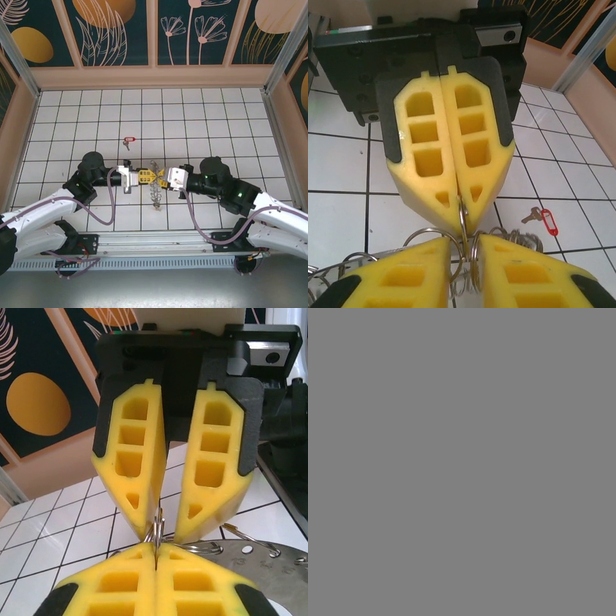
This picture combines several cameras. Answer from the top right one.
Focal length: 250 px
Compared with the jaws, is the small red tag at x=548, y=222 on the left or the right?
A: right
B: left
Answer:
A
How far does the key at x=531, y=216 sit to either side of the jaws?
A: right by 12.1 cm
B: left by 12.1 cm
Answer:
A
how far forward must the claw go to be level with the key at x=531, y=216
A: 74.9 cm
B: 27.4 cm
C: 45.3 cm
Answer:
B
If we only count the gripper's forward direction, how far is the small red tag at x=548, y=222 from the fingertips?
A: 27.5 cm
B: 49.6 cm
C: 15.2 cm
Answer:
A
